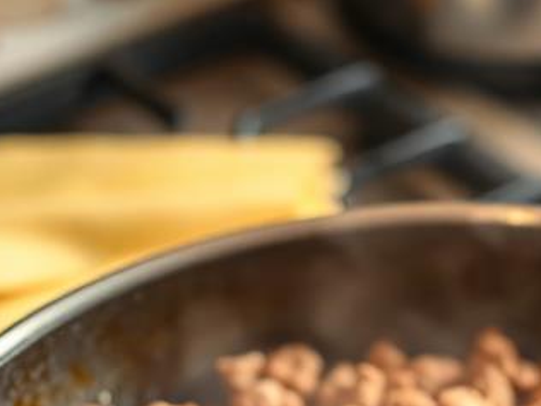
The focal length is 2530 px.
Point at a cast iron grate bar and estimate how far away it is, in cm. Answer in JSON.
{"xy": [309, 98], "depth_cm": 101.2}
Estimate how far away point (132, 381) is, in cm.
85.5
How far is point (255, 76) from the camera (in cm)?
110.2
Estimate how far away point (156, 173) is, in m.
0.952
